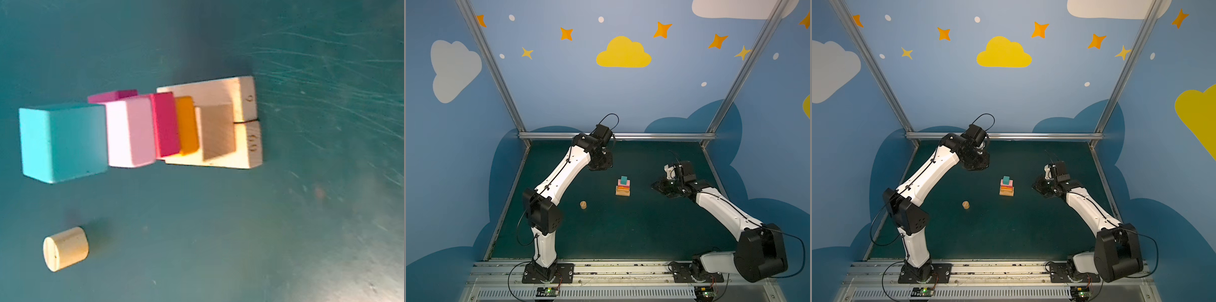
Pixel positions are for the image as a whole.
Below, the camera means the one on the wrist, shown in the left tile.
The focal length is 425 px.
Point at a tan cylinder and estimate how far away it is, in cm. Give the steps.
Position in the image: (65, 249)
Edges: (43, 257), (87, 241)
Size in the image = √((87 - 43)² + (257 - 241)²) = 47 px
True size ≈ 4.1 cm
Depth = focal length · true size / size in the image = 425 · 4.1 / 47 = 37.1 cm
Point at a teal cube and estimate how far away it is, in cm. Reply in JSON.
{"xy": [63, 143], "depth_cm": 18.8}
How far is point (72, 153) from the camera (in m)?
0.190
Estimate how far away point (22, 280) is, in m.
0.518
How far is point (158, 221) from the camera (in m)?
0.328
